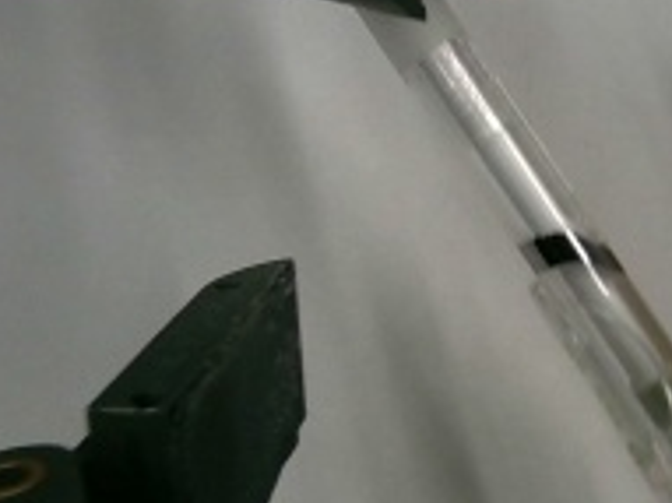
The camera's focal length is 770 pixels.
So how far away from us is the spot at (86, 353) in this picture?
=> About 14.7 cm
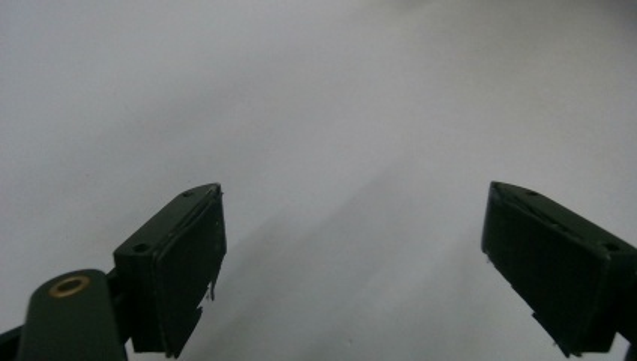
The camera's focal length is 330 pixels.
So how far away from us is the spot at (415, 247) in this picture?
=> About 13.4 cm
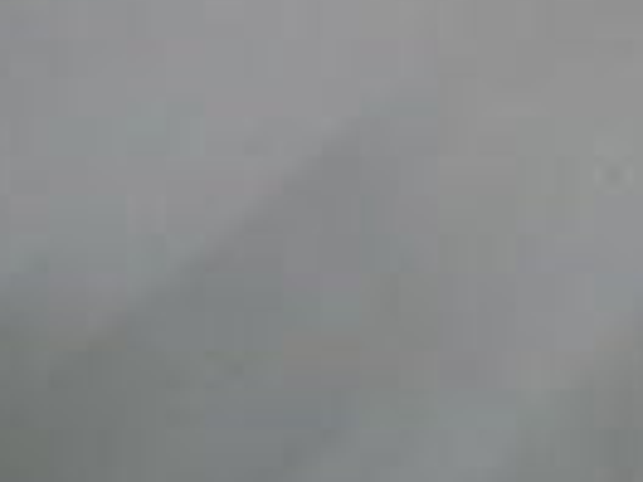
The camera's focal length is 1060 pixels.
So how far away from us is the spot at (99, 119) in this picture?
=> About 14.1 cm
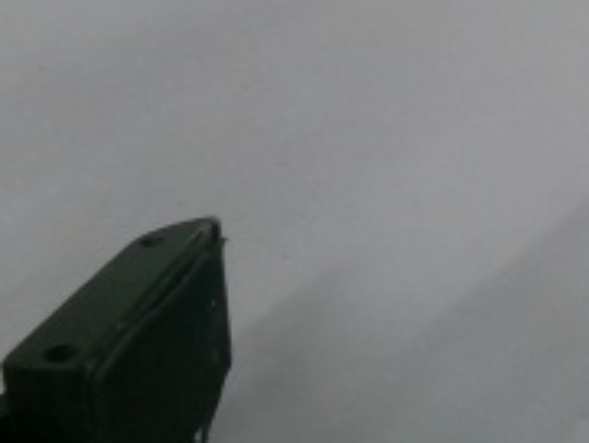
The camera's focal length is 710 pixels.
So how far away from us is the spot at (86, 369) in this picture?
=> About 6.5 cm
